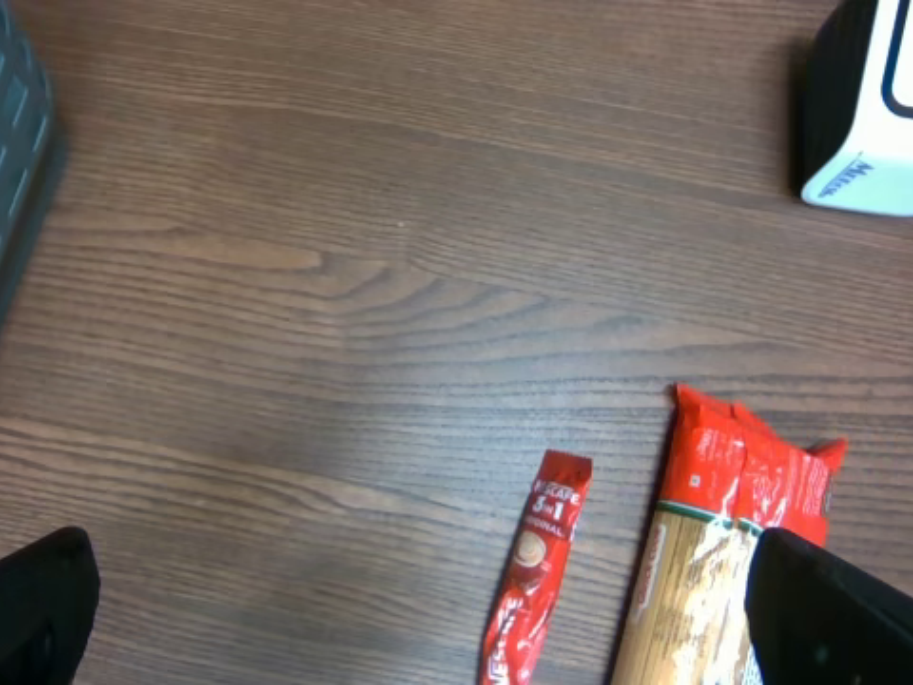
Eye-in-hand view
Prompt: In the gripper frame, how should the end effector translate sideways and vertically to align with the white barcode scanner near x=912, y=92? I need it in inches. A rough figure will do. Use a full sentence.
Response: Aligning the claw with the white barcode scanner near x=912, y=92 in the gripper's own frame takes 10 in to the right and 2 in up.

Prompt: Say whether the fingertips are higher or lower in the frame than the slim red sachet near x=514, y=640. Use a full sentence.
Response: In the frame, the fingertips appear higher than the slim red sachet near x=514, y=640.

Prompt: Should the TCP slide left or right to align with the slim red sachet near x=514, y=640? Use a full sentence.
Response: Relative to the end effector, the slim red sachet near x=514, y=640 falls on the right.

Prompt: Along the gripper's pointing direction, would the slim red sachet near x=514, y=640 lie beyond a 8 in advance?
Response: No

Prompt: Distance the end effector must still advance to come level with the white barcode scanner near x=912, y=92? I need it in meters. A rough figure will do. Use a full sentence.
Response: The approach-axis offset between the TCP and the white barcode scanner near x=912, y=92 is 0.28 m.

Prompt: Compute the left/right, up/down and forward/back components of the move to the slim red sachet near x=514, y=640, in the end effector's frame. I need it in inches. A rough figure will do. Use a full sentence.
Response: Measured from the fingertips in the gripper's own frame, the slim red sachet near x=514, y=640 lies 2 in to the right, 8 in down and 5 in forward.

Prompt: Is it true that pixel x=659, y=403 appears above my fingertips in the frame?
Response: Yes.

